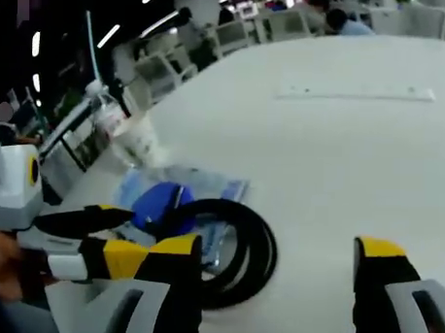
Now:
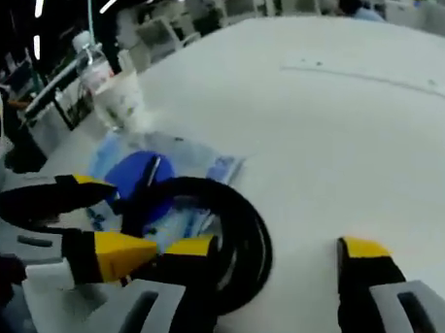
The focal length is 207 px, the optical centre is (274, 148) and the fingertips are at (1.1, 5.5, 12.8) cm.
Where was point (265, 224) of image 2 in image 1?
[270, 230]
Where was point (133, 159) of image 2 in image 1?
[156, 190]
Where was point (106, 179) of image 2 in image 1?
[133, 207]
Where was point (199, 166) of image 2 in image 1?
[214, 190]
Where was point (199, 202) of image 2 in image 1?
[217, 217]
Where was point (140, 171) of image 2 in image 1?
[166, 199]
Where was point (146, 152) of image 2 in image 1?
[167, 183]
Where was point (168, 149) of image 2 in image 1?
[186, 179]
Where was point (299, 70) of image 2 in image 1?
[292, 98]
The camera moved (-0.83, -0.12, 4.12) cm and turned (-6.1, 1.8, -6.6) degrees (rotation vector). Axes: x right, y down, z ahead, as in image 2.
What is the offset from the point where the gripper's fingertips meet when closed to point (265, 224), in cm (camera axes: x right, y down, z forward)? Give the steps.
Same point in image 1: (270, 230)
Lens distortion: small
With the camera's turn undone = (270, 230) rotated by (6.1, -1.8, 6.6) degrees = (256, 204)
Disparity in y = 204 - 224 = -20 px
Pixels from centre = 204 - 148 = 56 px
Depth = (focal length × move down - pixels from centre × move ahead) / disparity = (207 × (-0.12) - 56 × 4.12) / (-20) = (-24.84 - 230.72) / (-20) = -255.56 / (-20) = 12.8 cm
Right of the camera ≈ -0.6 cm
Down from the camera ≈ 5.0 cm
From the fingertips = (right, down, depth) - fingertips = (-0.6, 5.0, 12.8) - (1.1, 5.5, 12.8) = (-1.7, -0.5, 0.0) cm
Between the fingers? yes
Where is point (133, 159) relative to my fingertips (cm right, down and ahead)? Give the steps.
Same point in image 1: (156, 190)
Lens distortion: too large to triangulate
Estimated depth ≈ 19.1 cm
Right of the camera ≈ -15.7 cm
Down from the camera ≈ 1.3 cm
From the fingertips = (right, down, depth) - fingertips = (-15.7, 1.3, 19.1) - (1.1, 5.5, 12.8) = (-16.8, -4.2, 6.3) cm
Between the fingers? no
